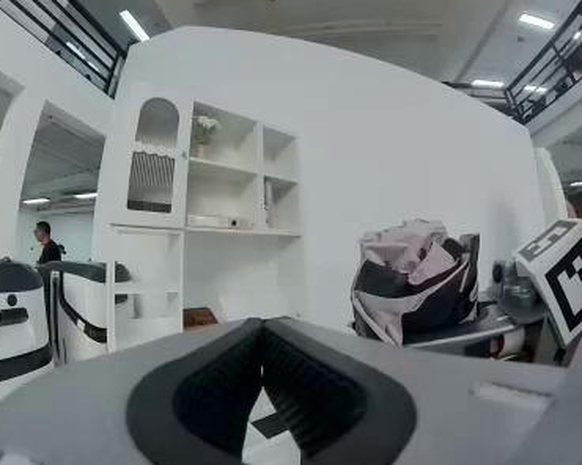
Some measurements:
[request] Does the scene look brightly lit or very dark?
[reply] Brightly lit
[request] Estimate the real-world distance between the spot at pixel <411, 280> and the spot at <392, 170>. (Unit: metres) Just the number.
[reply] 1.48
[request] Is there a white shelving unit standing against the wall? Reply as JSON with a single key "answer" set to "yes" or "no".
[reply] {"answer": "yes"}
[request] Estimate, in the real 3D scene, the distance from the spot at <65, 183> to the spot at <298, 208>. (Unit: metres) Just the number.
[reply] 4.90
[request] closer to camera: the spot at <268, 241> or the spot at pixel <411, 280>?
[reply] spot at pixel <411, 280>
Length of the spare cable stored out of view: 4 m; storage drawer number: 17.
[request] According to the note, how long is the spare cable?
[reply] 4 m
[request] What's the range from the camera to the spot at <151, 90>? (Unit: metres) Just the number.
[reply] 0.83
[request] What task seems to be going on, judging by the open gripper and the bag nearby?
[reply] Possibly handling or packing a bag
